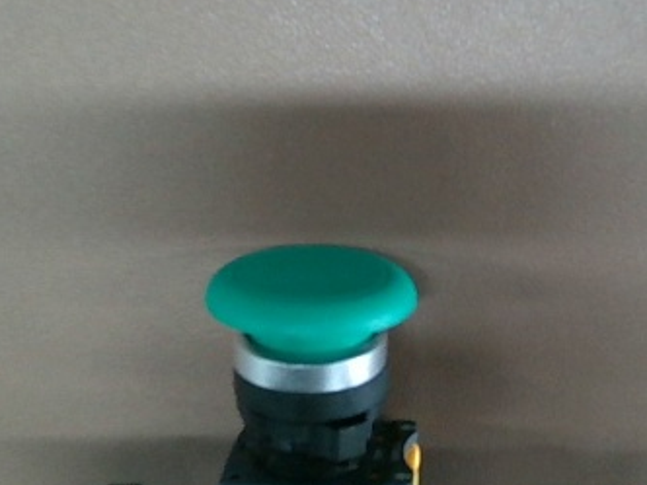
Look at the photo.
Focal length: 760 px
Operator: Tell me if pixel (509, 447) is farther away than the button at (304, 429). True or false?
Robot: true
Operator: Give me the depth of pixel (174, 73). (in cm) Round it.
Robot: about 16 cm
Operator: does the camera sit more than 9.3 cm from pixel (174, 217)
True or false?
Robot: true
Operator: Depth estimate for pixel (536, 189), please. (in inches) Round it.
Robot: about 6 in
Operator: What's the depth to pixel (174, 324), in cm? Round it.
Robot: about 17 cm
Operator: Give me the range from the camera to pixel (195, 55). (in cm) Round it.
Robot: about 16 cm
